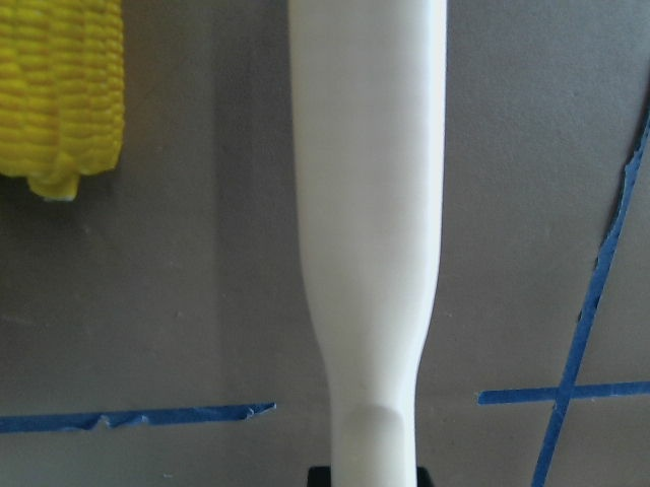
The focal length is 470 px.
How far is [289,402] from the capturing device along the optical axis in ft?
0.849

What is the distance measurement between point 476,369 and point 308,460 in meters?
0.112

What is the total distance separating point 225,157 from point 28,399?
0.510ft

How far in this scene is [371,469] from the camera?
0.115 meters

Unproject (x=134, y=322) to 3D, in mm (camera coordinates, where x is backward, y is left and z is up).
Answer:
(-228, 93, -39)

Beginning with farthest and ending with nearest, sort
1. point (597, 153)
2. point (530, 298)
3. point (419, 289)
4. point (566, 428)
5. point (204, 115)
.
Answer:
point (566, 428)
point (530, 298)
point (597, 153)
point (204, 115)
point (419, 289)

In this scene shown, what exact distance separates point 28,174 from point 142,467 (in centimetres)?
17.6

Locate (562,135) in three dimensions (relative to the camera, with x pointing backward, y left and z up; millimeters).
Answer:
(-235, -118, 53)

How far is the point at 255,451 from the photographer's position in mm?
266

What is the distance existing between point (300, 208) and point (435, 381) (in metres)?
0.189

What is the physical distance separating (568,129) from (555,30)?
48 mm

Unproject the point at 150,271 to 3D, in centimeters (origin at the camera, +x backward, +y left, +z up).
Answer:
(-22.1, 8.3, -1.4)

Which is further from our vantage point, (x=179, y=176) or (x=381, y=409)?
(x=179, y=176)

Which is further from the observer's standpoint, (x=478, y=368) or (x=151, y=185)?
(x=478, y=368)

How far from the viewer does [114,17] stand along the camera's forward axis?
0.527ft

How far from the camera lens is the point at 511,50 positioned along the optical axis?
21.6 cm

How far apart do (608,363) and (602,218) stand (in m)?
0.099

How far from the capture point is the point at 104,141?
0.165 meters

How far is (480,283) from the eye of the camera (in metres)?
0.255

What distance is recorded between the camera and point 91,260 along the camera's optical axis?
8.44 inches

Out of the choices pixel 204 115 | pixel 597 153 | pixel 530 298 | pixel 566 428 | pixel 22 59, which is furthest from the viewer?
pixel 566 428

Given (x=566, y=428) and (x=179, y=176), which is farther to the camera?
(x=566, y=428)

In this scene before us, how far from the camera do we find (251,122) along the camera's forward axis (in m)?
0.207
